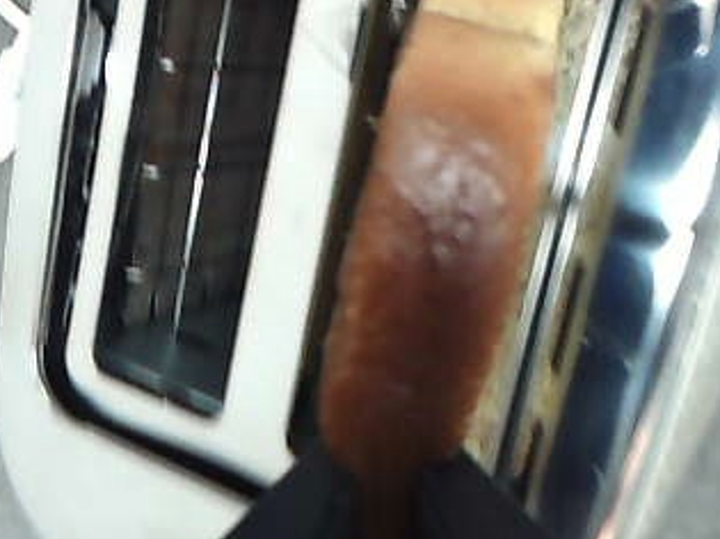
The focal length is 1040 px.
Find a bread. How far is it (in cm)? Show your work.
Pixel: (430, 275)
Edge pixels: (367, 180), (536, 220)
Size in pixels = √((536 - 367)² + (220 - 180)²) = 174 px
True size ≈ 1.7 cm
Distance = focal length × true size / size in pixels = 1040 × 1.7 / 174 = 10.2 cm
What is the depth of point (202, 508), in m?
0.227
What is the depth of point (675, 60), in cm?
17.2
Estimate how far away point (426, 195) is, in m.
0.102
